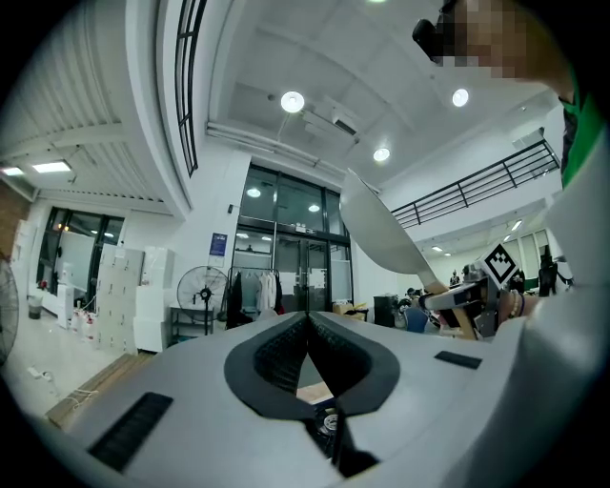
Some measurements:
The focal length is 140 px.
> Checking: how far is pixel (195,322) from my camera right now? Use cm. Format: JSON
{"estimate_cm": 216.7}
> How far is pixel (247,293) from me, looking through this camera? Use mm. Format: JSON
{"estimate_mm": 3089}
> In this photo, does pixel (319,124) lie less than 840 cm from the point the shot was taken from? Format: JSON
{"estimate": true}
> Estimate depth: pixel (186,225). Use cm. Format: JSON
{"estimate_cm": 251.7}
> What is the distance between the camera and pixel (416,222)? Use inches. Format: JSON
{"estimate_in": 175.0}
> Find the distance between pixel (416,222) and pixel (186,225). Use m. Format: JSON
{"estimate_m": 6.785}
